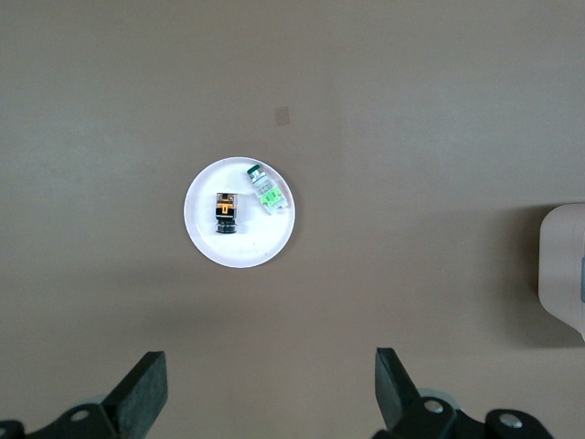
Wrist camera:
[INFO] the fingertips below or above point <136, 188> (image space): below
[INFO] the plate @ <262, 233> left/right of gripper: left
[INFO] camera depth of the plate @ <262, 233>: 0.61 metres
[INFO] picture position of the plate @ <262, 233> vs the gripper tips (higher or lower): higher
